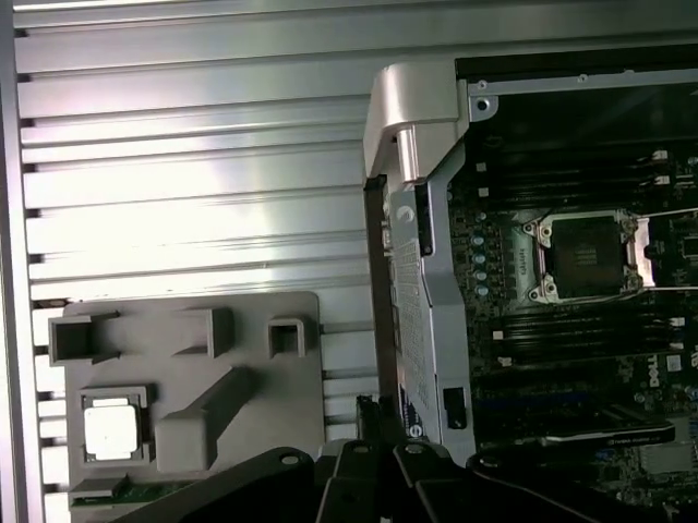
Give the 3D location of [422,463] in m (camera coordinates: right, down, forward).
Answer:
(0.019, 0.049, 0.108)

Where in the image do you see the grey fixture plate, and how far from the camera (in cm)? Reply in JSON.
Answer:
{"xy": [263, 381], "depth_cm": 36.5}

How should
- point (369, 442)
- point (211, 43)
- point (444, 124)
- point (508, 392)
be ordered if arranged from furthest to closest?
point (211, 43) → point (508, 392) → point (444, 124) → point (369, 442)

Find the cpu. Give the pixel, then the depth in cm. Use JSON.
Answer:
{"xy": [111, 427], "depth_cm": 34.8}

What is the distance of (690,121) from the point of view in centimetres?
30.8

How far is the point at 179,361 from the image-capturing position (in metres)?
0.363

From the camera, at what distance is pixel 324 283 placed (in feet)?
1.221

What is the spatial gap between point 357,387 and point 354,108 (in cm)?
24.1

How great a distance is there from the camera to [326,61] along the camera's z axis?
0.376 metres

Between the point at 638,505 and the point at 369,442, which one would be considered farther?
the point at 638,505

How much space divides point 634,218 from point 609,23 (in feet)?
0.594

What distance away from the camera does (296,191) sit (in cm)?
37.3

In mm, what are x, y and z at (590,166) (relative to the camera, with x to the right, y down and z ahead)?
(203, -86, 357)

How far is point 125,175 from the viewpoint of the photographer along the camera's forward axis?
0.373 metres

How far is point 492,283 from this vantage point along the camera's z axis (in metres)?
0.354

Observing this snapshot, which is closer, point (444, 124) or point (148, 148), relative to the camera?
point (444, 124)

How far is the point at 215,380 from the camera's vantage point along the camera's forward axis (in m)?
0.364

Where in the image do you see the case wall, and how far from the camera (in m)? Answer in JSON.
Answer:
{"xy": [421, 274], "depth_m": 0.220}

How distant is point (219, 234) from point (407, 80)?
0.224m

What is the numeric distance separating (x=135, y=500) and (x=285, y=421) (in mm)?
130
